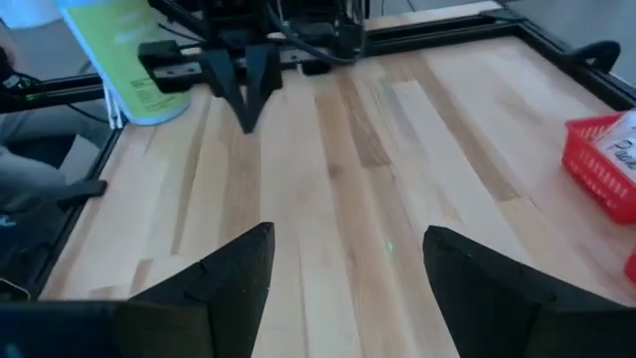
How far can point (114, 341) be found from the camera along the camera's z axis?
3.6 cm

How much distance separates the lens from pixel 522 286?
0.063 metres

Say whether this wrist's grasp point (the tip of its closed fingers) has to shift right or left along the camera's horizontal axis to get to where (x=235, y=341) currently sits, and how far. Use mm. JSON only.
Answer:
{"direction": "left", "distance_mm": 29}

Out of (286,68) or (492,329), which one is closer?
(492,329)

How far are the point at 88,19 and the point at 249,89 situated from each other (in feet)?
0.939

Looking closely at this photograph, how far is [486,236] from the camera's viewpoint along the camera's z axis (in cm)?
33.0

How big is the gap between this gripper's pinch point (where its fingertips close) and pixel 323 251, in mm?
235

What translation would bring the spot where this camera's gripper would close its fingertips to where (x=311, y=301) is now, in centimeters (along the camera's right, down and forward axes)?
(-1.7, 9.5, 19.2)

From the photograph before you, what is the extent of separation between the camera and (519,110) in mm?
463

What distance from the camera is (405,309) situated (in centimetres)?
28.8

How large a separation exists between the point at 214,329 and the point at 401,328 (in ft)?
0.836

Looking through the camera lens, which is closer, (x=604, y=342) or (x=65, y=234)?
(x=604, y=342)

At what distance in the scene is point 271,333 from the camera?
285mm

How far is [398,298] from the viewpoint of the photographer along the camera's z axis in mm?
295

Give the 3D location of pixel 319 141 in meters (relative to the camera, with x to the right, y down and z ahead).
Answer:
(0.001, -0.055, 0.460)

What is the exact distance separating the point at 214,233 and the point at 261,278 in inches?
11.74

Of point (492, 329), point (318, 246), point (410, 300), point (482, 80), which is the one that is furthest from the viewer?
point (482, 80)

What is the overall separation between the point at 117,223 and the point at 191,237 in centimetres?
10.4

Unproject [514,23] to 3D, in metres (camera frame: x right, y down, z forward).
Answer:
(0.376, -0.302, 0.614)

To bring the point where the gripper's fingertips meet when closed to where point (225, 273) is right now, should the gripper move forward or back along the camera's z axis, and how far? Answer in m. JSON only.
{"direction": "back", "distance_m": 0.041}

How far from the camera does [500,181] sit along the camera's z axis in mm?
378

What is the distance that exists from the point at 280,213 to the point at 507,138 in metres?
0.313

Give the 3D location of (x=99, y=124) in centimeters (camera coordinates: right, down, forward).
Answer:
(-37.5, -9.5, 54.9)

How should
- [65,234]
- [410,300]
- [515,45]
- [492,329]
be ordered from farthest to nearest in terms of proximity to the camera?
[515,45]
[65,234]
[410,300]
[492,329]

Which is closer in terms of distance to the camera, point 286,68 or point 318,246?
point 318,246

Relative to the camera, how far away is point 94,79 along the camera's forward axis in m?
0.631

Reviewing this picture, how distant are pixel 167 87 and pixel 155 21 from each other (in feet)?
0.677
